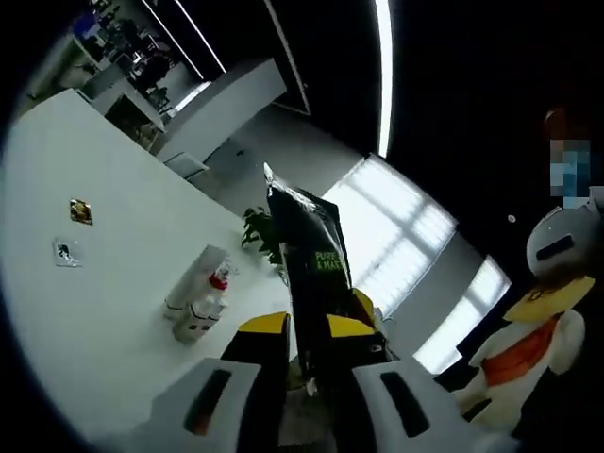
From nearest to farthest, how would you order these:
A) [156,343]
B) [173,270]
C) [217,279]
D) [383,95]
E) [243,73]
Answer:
[156,343]
[217,279]
[173,270]
[383,95]
[243,73]

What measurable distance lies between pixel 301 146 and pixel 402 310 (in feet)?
9.56

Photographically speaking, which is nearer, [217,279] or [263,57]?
[217,279]

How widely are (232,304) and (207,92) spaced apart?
10.328 feet

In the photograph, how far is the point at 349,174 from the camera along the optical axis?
287.8cm

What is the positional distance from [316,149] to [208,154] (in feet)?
5.86

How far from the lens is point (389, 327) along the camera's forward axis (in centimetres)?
208.6

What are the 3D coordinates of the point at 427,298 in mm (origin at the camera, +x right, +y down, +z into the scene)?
(1541, 929, 2094)

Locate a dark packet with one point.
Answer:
(311, 269)

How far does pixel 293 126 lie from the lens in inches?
132.70

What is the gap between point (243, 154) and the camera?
3.37m

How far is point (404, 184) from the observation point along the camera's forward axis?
2660 millimetres

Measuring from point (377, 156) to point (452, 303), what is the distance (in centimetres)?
245.4

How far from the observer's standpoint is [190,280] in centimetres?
28.4

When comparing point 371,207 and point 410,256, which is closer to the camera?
point 410,256

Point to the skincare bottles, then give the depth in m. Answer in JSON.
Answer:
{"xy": [219, 280], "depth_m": 0.333}

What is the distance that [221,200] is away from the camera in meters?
3.15

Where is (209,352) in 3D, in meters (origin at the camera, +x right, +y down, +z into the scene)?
(-0.194, 0.254, 0.307)

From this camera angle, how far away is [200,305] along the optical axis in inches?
10.80

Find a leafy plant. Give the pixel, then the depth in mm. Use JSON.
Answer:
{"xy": [264, 236], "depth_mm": 1063}
